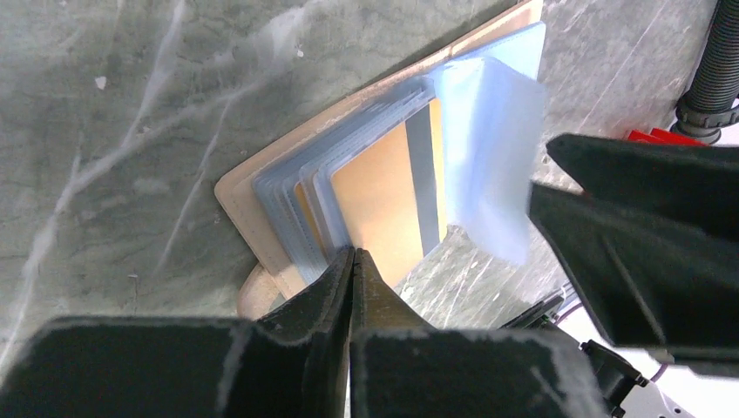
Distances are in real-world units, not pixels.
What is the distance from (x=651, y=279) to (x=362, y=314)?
12.6 centimetres

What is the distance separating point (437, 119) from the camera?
14.7cm

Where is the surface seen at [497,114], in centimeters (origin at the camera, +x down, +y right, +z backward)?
(-4.1, 5.5, -15.9)

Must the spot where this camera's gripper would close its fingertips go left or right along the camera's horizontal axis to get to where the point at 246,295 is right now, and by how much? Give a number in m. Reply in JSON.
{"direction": "left", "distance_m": 0.041}

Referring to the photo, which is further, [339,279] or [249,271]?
[249,271]

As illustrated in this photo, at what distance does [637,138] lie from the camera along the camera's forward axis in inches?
16.19

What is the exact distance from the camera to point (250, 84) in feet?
0.353

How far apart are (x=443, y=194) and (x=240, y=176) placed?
95 mm

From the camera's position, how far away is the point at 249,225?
0.426 feet

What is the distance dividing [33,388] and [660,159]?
0.198 m

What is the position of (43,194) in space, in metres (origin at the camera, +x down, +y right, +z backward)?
(-0.004, -0.077, -0.088)

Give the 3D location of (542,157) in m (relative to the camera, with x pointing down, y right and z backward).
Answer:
(-0.040, 0.128, -0.276)

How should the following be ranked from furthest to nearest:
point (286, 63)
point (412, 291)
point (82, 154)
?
point (412, 291) → point (286, 63) → point (82, 154)

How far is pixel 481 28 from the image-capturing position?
158mm

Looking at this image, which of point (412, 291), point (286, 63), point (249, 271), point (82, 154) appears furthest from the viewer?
point (412, 291)

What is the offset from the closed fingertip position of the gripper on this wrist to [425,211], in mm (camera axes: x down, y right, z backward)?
(-18, 32, -22)

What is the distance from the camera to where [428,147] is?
0.151 m

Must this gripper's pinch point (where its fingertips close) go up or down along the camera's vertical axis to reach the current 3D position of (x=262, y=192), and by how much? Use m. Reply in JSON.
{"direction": "up", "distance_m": 0.024}

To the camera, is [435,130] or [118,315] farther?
[435,130]

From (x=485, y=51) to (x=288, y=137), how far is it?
0.307 feet

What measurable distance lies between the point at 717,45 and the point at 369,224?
1.575 ft

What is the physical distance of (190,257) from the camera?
0.405ft

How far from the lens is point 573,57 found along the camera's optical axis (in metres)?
0.230

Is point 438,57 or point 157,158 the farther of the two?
point 438,57

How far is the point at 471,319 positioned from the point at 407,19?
300mm

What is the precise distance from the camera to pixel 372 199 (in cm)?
14.3

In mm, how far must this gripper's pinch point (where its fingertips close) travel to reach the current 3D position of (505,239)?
77
